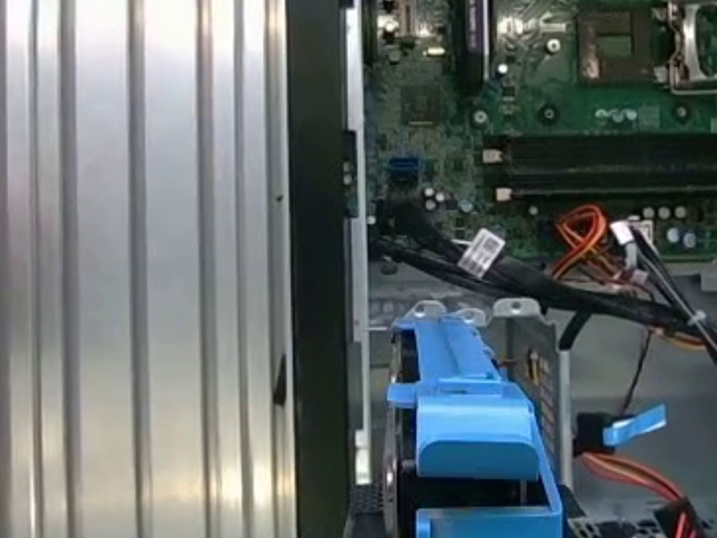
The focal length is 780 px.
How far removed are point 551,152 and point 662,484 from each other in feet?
0.584

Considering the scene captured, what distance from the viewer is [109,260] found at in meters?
0.458

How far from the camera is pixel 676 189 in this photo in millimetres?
409

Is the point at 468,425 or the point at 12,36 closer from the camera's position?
the point at 468,425

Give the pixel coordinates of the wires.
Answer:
(647, 299)

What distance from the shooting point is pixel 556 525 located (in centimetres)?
11.1

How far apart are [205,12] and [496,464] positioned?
15.63 inches

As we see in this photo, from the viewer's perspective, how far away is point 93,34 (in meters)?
0.452

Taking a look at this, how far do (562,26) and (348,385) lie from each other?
0.255 m

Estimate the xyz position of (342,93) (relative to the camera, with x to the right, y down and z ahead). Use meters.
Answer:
(-0.005, -0.063, 0.277)

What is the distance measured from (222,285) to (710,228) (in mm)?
278

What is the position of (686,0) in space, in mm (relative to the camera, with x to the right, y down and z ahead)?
(181, -148, 411)

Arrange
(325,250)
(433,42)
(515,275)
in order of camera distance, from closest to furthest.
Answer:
(325,250)
(515,275)
(433,42)

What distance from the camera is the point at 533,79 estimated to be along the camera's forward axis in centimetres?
42.4

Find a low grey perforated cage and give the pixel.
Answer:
(513,328)

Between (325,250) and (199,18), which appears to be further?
(199,18)

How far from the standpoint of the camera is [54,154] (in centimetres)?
45.6

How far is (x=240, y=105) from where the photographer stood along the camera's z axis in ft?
1.492

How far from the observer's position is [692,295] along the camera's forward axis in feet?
1.432
